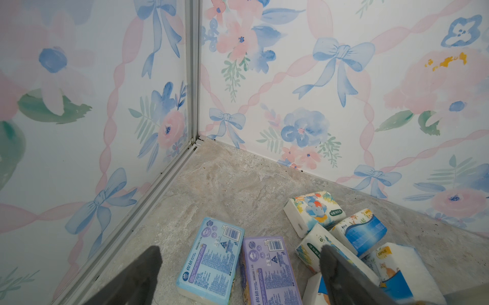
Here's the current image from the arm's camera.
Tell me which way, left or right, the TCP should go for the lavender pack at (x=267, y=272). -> right
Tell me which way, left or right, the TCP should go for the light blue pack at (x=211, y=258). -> left
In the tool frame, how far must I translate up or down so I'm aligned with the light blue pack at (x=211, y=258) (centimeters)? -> 23.0 down
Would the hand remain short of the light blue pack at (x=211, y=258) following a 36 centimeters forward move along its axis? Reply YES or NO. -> NO
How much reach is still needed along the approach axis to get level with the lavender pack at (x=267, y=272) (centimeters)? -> 14.2
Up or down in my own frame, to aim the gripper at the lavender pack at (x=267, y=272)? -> down
